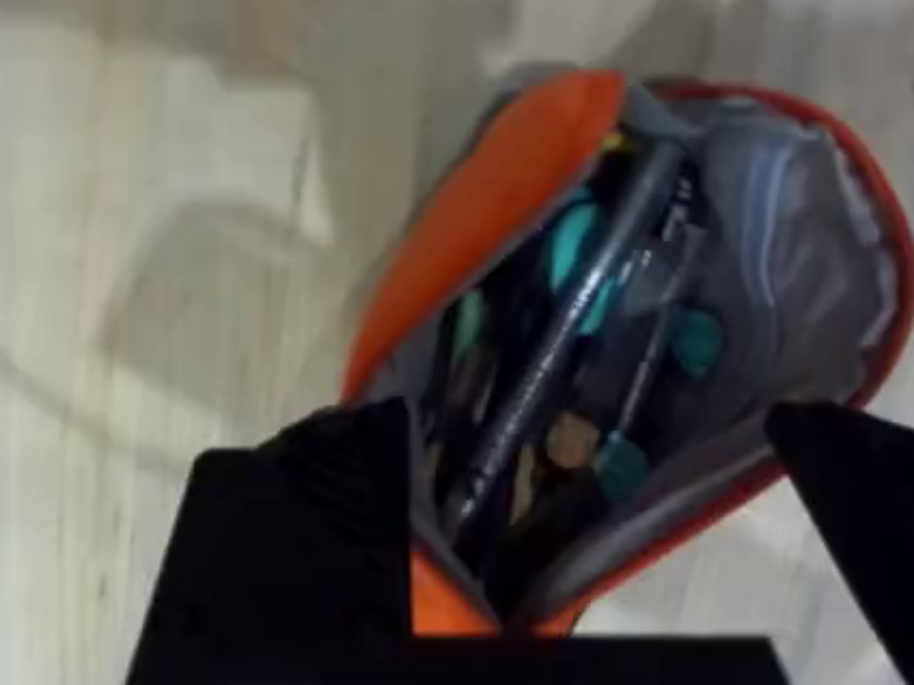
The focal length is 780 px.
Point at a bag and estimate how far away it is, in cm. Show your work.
Pixel: (774, 300)
Edge pixels: (468, 154), (728, 511)
Apparent size = √((728 − 468)² + (511 − 154)²) = 442 px
True size ≈ 12.9 cm
Distance = focal length × true size ÷ apparent size = 780 × 12.9 ÷ 442 = 22.8 cm
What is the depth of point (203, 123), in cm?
26.0
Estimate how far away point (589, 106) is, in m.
0.212
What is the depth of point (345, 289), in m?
0.281
